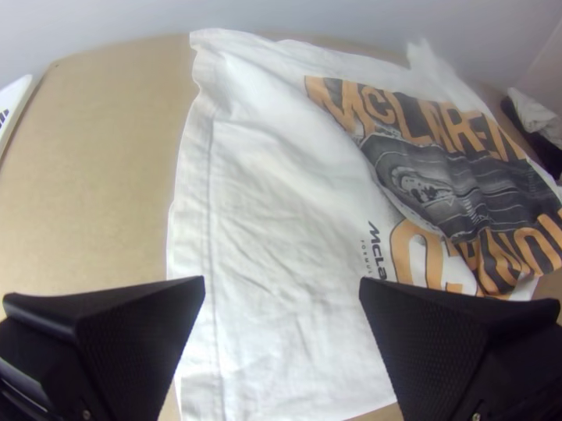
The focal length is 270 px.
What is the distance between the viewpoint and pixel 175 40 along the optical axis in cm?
35.2

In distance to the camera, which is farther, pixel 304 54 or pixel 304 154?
pixel 304 54

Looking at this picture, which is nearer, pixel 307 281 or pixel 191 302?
pixel 191 302

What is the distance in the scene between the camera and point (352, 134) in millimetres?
297

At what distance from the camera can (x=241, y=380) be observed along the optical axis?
0.529 feet

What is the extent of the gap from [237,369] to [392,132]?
313 mm

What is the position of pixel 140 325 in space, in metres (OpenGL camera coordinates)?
(-0.038, -0.031, -0.060)

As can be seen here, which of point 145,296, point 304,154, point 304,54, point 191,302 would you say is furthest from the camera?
point 304,54

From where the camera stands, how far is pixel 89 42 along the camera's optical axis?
38.2 cm

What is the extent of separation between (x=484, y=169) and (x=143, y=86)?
19.06 inches

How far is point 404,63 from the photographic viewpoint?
452 millimetres

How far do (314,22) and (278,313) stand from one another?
586 mm

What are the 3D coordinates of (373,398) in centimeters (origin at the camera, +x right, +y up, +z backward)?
(7.3, -14.9, -16.5)

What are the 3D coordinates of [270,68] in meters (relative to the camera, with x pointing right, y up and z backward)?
(-0.014, 0.192, -0.328)

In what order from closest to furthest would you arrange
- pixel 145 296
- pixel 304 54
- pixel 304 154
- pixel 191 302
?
1. pixel 145 296
2. pixel 191 302
3. pixel 304 154
4. pixel 304 54

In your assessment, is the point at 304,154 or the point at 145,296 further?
the point at 304,154

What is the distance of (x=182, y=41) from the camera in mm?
351

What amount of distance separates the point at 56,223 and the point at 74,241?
3.2 centimetres

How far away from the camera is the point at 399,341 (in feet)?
0.245

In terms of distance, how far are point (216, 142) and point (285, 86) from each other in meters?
0.106

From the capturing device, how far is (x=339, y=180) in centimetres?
23.5

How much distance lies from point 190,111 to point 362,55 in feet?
1.102

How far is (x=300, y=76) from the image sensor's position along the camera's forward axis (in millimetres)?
336
